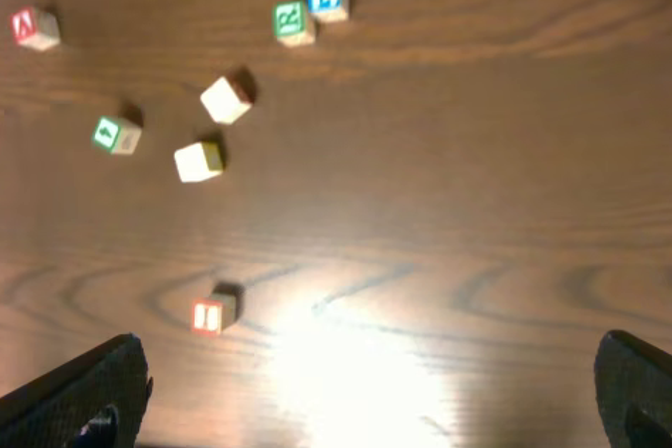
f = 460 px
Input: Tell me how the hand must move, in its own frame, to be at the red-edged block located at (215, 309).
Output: Left 0.145 m, down 0.211 m, forward 0.288 m.
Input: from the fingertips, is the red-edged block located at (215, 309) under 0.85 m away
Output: Yes.
